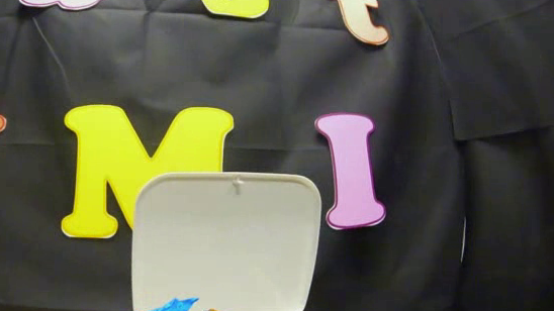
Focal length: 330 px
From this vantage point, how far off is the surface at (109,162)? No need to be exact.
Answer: 54 cm.
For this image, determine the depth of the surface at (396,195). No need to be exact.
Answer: 75 cm.
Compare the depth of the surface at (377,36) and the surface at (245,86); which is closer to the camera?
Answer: The surface at (245,86).
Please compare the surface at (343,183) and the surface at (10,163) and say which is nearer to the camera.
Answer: The surface at (10,163).
